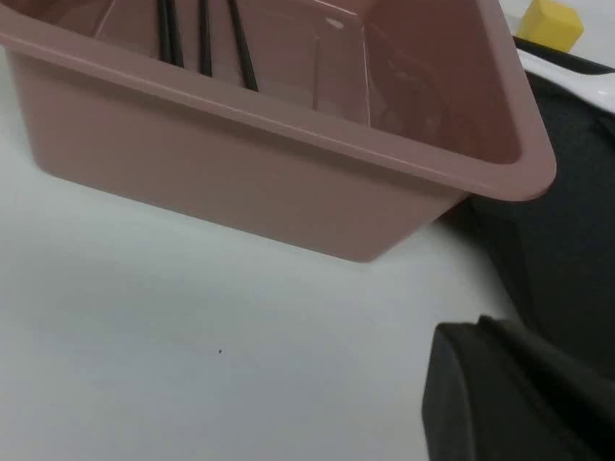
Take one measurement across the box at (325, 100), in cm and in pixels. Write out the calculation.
Actual span ~ 20.1 cm
Edges: (19, 100), (534, 100)
Apparent span = 534 - 19 = 515 px
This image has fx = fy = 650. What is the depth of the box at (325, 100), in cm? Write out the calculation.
Depth = focal length * actual span / apparent span = 650 * 20.1 / 515 = 25.4 cm
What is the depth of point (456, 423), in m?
0.098
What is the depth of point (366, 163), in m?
0.230
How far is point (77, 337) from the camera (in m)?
0.234
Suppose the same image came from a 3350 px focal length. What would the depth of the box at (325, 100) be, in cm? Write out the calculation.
Depth = focal length * actual span / apparent span = 3350 * 20.1 / 515 = 130.7 cm
